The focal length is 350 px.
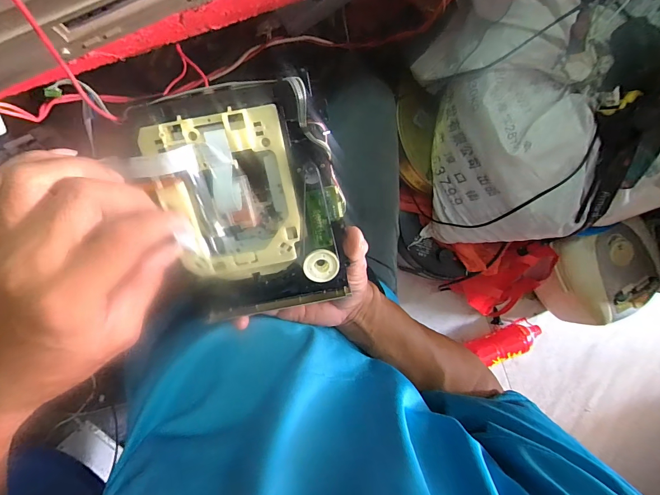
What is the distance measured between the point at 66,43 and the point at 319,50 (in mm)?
555

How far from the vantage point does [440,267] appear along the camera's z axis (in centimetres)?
77.3

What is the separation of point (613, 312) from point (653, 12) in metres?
0.643

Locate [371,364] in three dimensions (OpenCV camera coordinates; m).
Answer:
(0.044, 0.123, 0.368)

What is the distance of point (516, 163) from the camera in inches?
20.53

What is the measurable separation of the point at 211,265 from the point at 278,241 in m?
0.055

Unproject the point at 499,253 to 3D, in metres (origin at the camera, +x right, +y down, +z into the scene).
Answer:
(0.360, 0.014, 0.744)

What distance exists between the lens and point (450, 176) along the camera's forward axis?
62.1cm

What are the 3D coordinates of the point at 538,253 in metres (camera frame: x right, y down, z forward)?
(0.454, 0.013, 0.761)

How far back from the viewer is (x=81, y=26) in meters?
0.266

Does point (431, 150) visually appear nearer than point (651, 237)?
Yes

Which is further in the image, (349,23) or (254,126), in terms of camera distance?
(349,23)

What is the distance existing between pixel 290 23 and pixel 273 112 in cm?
45.3

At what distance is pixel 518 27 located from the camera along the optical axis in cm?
46.1

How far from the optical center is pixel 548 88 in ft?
1.679

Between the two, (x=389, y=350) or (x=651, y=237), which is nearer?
(x=389, y=350)

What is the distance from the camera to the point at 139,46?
0.335 m

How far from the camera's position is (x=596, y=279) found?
831 millimetres

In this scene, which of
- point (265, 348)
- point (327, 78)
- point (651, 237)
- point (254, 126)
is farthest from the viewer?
point (651, 237)

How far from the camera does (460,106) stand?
546 mm

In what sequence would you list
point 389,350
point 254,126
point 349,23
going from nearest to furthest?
point 254,126
point 389,350
point 349,23

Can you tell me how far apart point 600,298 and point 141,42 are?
40.06 inches

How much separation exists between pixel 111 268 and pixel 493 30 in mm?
543
